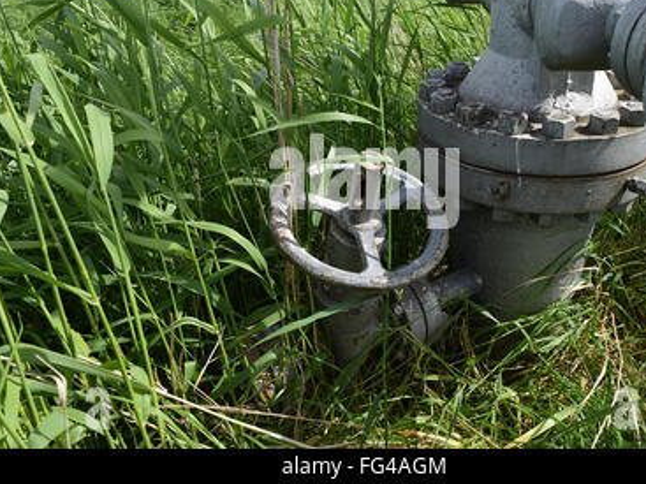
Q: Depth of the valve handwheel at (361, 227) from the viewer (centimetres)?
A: 180.0 cm from the camera.
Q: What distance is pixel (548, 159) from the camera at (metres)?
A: The camera is 1.798 m from pixel (548, 159).
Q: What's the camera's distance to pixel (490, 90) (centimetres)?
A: Pixel (490, 90) sits about 190.1 cm away.
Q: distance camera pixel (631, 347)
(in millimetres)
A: 1971 mm.
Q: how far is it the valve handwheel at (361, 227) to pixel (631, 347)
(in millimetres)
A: Estimated: 572 mm.
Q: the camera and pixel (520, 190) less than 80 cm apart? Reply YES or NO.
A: NO
